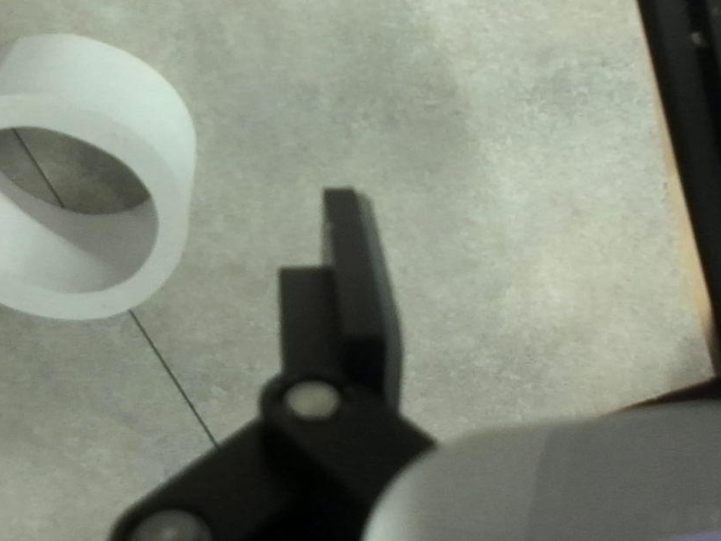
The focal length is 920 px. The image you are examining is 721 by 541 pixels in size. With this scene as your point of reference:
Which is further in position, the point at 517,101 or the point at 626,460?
the point at 517,101

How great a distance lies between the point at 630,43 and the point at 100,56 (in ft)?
0.457

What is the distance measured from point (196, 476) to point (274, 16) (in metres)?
0.159

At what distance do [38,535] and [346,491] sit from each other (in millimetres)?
270

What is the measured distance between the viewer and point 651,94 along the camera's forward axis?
0.861 feet

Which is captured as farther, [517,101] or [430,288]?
[430,288]

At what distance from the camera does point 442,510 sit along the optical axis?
8.1 cm

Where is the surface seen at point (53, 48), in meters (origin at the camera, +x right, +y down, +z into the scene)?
(-0.076, -0.055, 0.226)

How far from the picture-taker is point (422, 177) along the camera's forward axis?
0.884 feet

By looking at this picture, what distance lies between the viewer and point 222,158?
26.0 centimetres

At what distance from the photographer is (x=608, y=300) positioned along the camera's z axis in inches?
11.82

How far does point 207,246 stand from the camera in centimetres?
27.5

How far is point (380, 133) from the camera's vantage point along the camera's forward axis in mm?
260

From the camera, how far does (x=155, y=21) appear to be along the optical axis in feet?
0.774

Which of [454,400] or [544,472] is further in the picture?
[454,400]

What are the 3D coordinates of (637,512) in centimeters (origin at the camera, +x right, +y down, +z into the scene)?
(2.2, 2.0, 8.0)

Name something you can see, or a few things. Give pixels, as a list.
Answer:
- white ring [151, 146]

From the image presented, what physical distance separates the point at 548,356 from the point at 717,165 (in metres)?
0.079
